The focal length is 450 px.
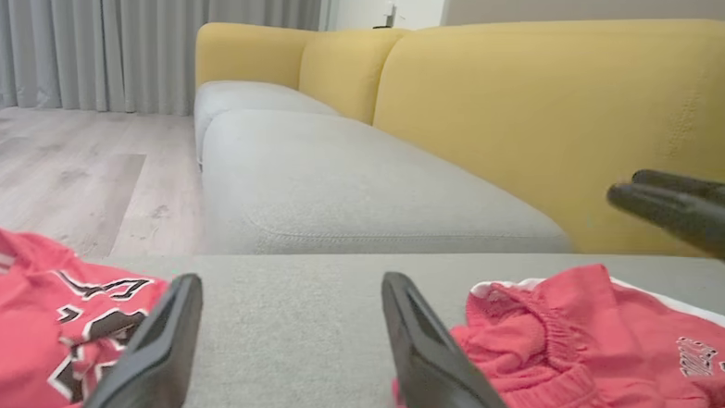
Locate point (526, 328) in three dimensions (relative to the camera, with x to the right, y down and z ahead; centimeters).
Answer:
(10.4, 8.0, 29.8)

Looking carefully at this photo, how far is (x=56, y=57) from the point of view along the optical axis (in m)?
3.028

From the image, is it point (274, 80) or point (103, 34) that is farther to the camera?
point (103, 34)

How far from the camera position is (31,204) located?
1399mm

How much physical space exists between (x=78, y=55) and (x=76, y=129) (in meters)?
0.861

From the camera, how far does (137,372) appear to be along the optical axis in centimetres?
6.7

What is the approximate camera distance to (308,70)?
2.578 metres

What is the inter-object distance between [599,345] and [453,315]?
9.7cm

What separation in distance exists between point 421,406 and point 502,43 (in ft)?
3.764

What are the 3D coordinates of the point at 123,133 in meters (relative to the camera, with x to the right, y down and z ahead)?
(-1.409, -0.427, 2.561)

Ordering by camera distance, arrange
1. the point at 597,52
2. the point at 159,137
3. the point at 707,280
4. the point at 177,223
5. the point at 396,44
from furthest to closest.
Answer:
1. the point at 159,137
2. the point at 396,44
3. the point at 177,223
4. the point at 597,52
5. the point at 707,280

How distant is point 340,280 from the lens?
15.73 inches

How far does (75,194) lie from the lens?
1.525 m

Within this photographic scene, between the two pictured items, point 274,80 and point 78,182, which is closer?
point 78,182

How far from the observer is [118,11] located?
122.36 inches

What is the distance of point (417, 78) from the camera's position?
4.762 feet

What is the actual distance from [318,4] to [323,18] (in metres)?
0.181

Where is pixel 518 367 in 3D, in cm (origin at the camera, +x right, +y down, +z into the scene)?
(9.3, 9.8, 27.6)

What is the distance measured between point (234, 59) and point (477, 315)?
266.1cm

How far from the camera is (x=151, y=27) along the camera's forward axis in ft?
10.536

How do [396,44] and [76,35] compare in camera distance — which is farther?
[76,35]

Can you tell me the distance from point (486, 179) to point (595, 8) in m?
0.554

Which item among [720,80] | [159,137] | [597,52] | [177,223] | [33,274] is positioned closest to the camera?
[33,274]
